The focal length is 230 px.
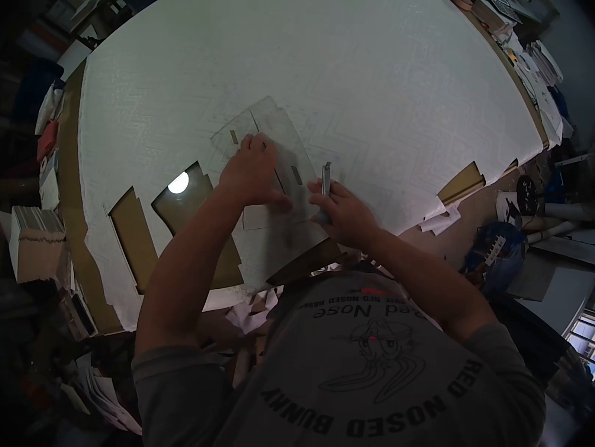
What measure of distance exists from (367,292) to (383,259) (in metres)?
0.062

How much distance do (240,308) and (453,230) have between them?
1.501 m

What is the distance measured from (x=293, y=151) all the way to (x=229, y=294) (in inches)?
12.93

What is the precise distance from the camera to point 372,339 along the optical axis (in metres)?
0.252

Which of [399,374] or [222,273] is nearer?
[399,374]

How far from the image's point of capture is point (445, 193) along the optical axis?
1.412ft

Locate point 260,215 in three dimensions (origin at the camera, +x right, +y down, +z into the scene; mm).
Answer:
(-73, -15, 451)

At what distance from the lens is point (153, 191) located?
46.6 cm

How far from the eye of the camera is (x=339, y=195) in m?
0.405

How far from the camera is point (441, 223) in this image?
1236 millimetres

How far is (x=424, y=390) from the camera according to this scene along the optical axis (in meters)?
0.156

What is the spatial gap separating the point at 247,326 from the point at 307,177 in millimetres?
1240

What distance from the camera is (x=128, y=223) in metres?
0.472

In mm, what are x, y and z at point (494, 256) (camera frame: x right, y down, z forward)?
(1345, 238, 1112)

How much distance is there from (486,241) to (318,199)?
156.3cm

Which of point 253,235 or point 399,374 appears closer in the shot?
point 399,374

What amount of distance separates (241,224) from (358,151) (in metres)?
0.283

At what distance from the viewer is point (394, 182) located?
436mm

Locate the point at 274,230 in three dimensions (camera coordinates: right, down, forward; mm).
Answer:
(-46, 14, 450)

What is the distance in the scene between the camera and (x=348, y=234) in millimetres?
380
